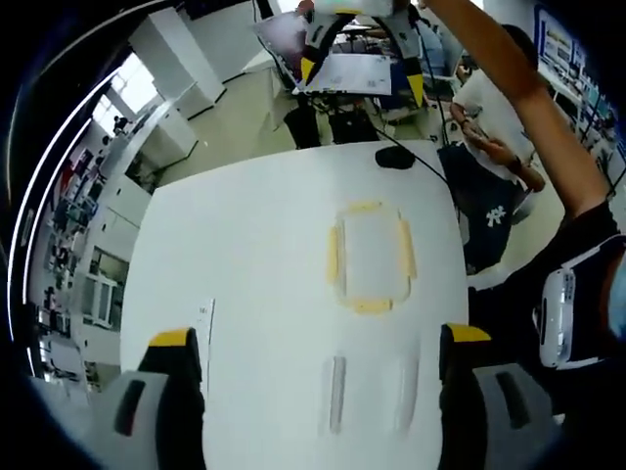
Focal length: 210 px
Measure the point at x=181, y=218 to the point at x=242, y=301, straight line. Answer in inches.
16.1 in
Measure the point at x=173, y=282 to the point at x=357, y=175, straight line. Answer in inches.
24.0 in
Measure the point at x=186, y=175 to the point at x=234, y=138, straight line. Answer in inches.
28.8 in
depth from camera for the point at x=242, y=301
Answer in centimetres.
42.7 cm
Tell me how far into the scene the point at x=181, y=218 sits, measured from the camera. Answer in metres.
0.604 m
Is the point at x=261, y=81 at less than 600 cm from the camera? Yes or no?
yes
